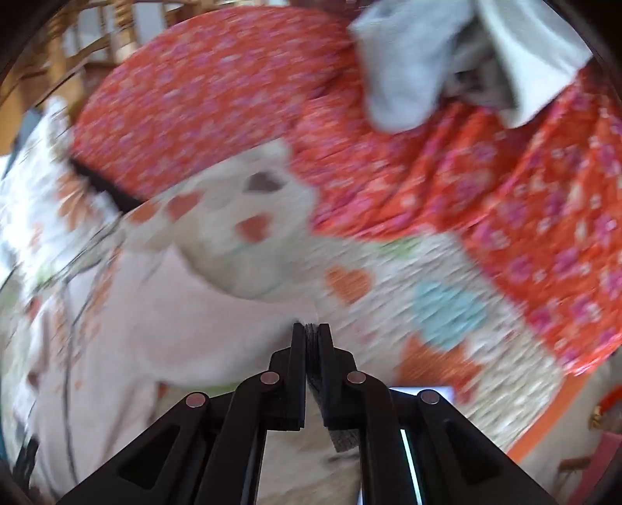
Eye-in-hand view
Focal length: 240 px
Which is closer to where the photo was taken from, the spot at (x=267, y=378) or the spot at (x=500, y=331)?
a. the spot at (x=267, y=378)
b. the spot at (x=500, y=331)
a
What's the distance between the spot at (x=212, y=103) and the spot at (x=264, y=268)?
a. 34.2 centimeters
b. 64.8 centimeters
a
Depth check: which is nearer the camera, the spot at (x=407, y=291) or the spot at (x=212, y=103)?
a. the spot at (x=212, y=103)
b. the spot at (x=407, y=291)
b
